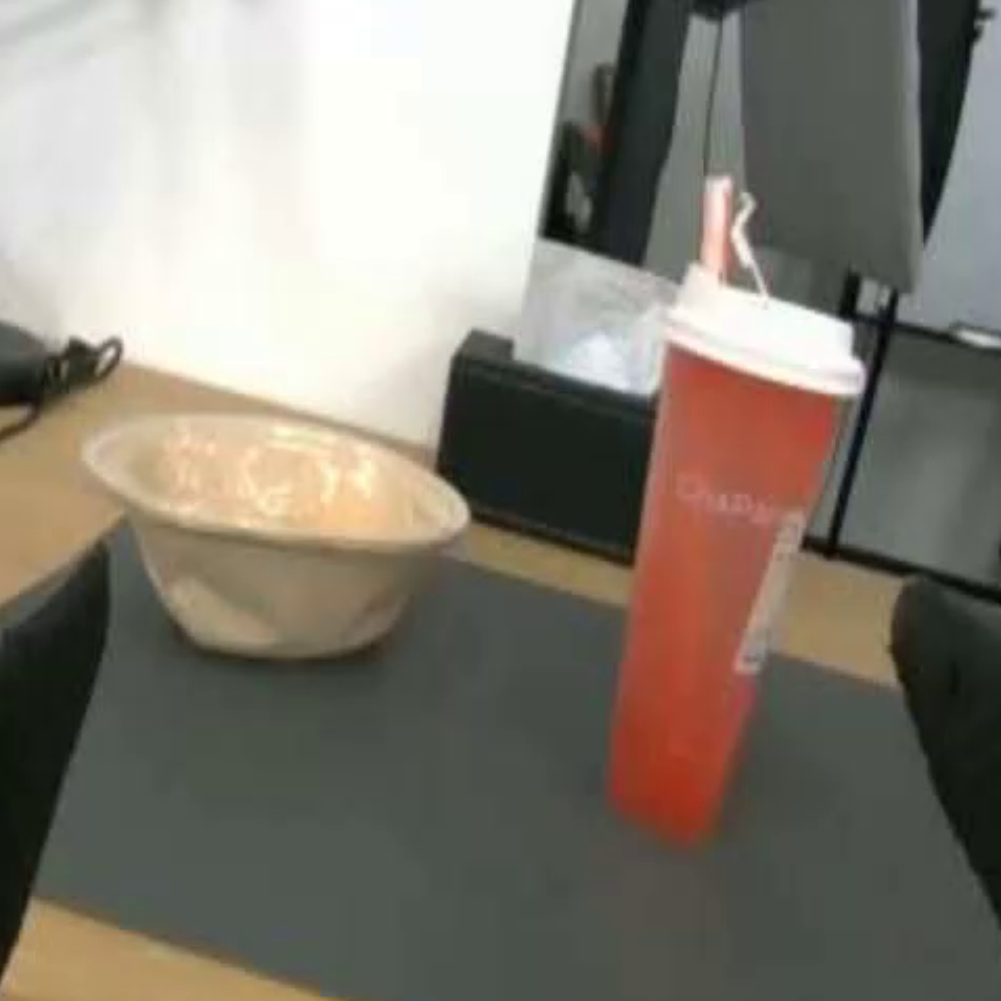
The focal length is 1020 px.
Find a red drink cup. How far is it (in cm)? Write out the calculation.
Location: (719, 568)
Endpoints: (645, 492), (802, 537)
Span in pixels = √((802 − 645)² + (537 − 492)²) = 163 px
Real span ≈ 6.8 cm
Distance = focal length × real span ÷ span in pixels = 1020 × 6.8 ÷ 163 = 42.6 cm
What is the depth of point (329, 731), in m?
0.496
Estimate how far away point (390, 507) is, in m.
0.598
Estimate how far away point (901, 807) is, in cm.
54.9
